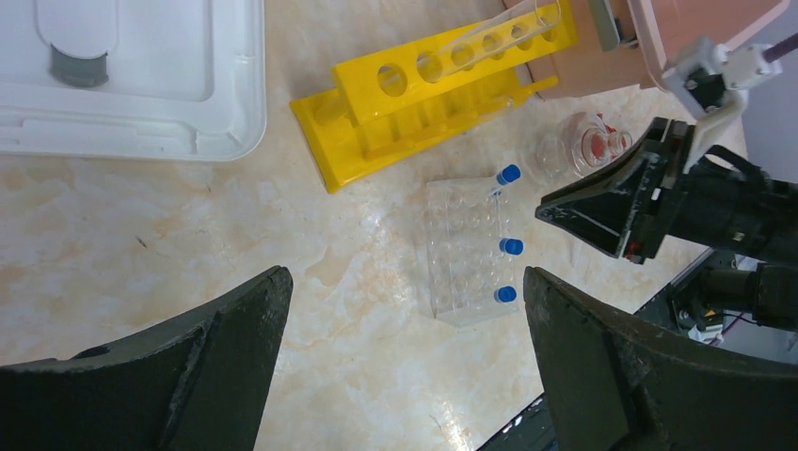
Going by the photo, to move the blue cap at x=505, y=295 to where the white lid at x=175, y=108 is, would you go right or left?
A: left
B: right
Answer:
A
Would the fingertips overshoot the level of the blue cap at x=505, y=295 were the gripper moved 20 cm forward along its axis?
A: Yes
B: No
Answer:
A
